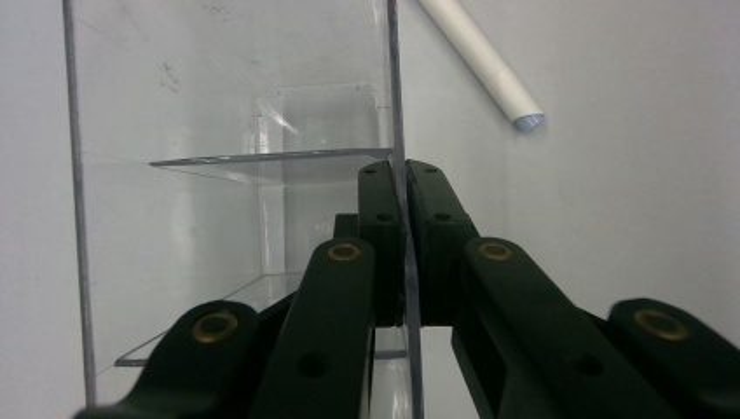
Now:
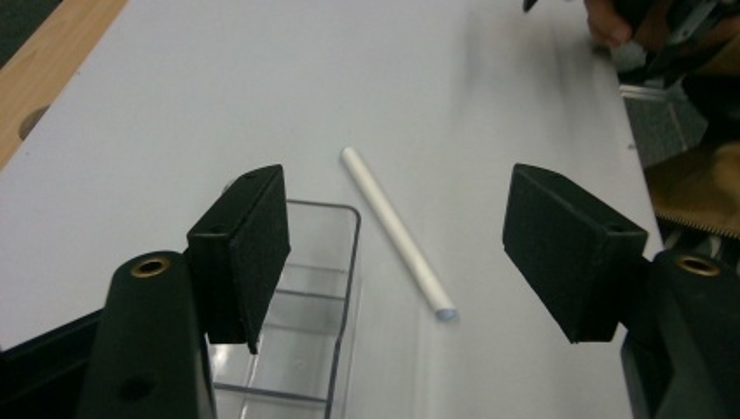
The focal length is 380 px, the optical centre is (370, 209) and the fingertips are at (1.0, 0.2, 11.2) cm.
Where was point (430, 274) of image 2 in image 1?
[501, 68]
